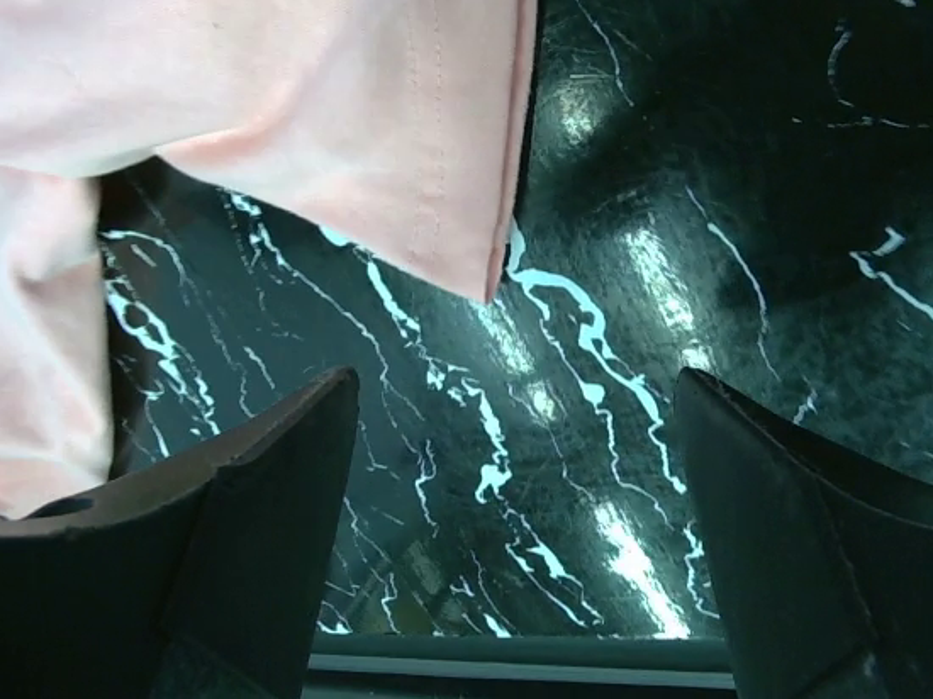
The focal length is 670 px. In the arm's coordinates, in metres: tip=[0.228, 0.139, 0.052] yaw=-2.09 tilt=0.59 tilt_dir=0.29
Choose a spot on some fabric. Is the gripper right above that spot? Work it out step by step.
Fabric: pixel (314, 46)
Going straight down, the gripper lands at: (577, 310)
Offset right in the picture ≈ -0.068 m
Offset up in the picture ≈ 0.066 m
Picture right, in the arm's axes = (cos(yaw), sin(yaw)) = (cos(-2.09), sin(-2.09)) = (-0.496, -0.868)
Picture up, in the arm's axes = (-sin(yaw), cos(yaw)) = (0.868, -0.496)
Move = offset right * picture right + offset up * picture up = -0.068 * (-0.496, -0.868) + 0.066 * (0.868, -0.496) = (0.091, 0.026) m
Goal = tip + move = (0.228, 0.139) + (0.091, 0.026) = (0.319, 0.165) m
Length of the move = sqrt(0.091^2 + 0.026^2) = 0.095 m
Lined up (within 0.02 m)? 0.095 >= 0.02, so no
